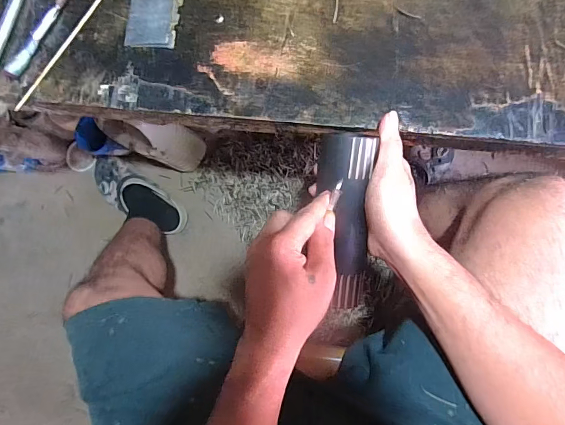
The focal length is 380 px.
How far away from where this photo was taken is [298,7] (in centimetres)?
40.2

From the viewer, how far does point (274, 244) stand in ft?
0.98

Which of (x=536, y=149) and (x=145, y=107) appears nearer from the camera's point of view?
(x=536, y=149)

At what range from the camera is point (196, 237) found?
939mm

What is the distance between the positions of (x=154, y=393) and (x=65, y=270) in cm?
70.5

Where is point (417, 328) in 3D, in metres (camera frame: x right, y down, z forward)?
(0.147, 0.126, 0.409)

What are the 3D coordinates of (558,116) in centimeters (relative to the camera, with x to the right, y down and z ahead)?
(26.1, -9.1, 35.2)

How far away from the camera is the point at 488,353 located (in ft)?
1.03

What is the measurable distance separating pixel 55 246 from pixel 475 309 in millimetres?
1038

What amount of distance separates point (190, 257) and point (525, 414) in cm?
76.9

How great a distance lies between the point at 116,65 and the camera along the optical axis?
0.42m

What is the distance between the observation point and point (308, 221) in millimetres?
324

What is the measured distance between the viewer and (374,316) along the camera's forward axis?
2.692 feet

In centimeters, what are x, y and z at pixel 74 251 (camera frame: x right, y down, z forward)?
(-54.7, 10.1, 99.5)

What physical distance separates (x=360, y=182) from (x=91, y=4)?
365mm

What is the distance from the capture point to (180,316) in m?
0.51

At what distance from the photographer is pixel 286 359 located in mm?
294

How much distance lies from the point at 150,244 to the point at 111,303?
0.23 meters

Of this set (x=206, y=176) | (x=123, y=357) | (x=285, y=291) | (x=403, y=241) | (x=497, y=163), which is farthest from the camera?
(x=206, y=176)

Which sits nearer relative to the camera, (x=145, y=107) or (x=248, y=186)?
(x=145, y=107)

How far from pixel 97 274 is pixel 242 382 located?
0.34 m

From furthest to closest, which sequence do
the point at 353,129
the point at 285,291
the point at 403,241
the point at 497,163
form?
1. the point at 497,163
2. the point at 353,129
3. the point at 403,241
4. the point at 285,291

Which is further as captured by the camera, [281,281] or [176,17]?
[176,17]
